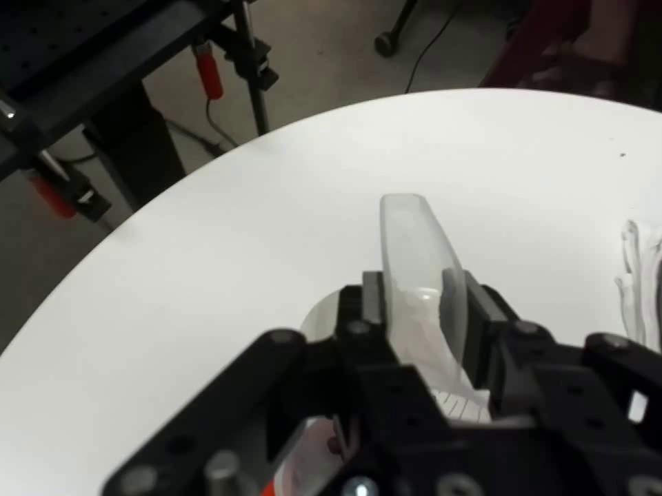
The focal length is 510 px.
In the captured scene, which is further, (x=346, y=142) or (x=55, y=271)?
(x=55, y=271)

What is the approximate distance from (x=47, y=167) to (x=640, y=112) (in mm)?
521

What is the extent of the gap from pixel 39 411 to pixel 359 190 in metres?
0.307

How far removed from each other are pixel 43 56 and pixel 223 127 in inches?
39.85

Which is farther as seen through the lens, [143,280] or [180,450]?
[143,280]

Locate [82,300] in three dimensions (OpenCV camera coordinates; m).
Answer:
(-0.201, 0.042, 0.405)

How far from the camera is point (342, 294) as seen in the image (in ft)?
0.516

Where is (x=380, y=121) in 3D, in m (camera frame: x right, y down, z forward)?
(0.045, -0.117, 0.468)

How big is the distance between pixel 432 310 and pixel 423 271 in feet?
0.049

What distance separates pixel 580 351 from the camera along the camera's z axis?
127 millimetres

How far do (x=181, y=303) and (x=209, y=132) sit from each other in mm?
1049

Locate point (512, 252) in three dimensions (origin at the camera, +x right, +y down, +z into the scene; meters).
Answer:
(0.153, 0.004, 0.430)

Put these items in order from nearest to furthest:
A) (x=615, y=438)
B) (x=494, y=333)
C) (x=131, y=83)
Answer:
1. (x=615, y=438)
2. (x=494, y=333)
3. (x=131, y=83)

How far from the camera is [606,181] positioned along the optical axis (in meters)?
0.458

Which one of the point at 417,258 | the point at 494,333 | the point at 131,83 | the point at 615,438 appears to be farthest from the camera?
the point at 131,83

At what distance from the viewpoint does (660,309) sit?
0.407 meters

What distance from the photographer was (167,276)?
1.360ft

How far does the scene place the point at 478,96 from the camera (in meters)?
0.483

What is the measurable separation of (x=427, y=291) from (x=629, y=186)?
393 millimetres

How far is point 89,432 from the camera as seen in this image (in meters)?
0.365

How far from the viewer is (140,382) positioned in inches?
14.96

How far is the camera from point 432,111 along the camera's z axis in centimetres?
47.4
